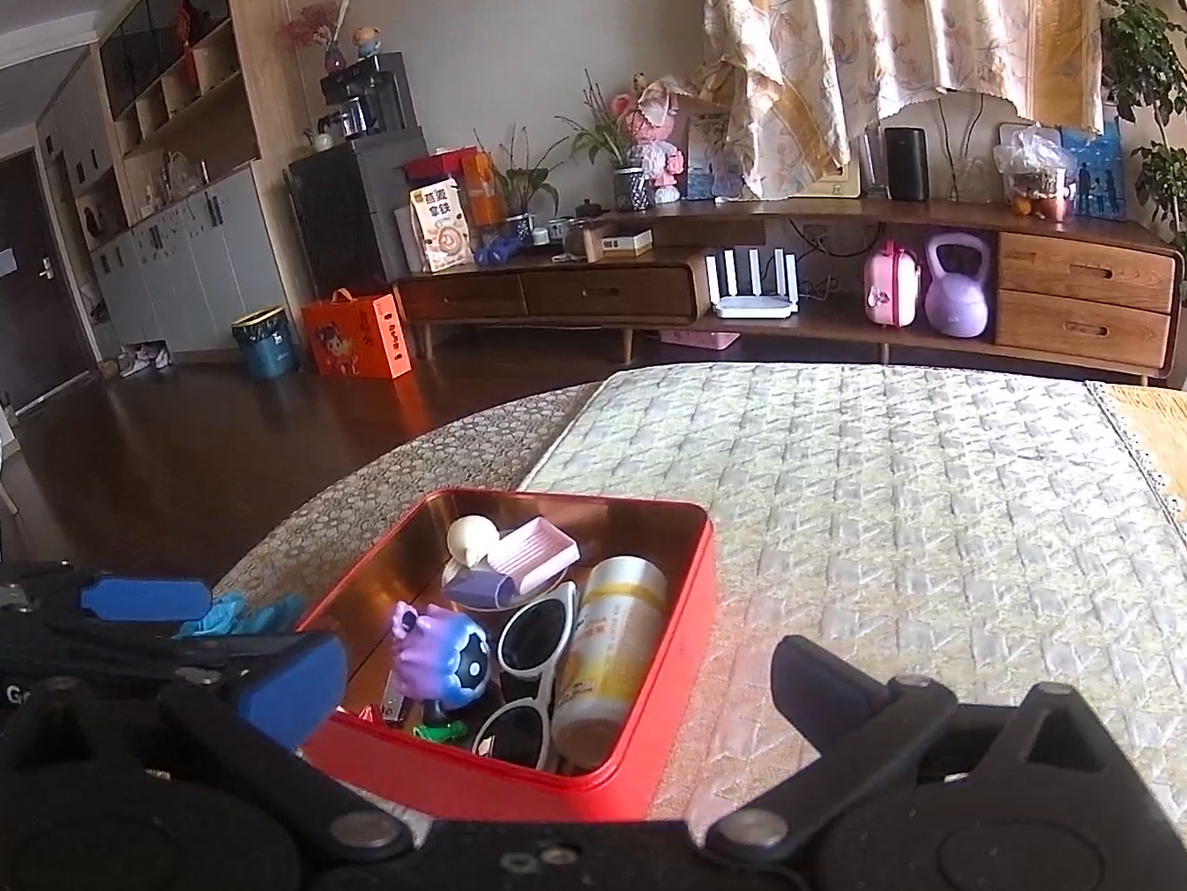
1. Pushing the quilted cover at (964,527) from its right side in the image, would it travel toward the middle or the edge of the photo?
The middle.
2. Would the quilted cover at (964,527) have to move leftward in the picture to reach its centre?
Yes.
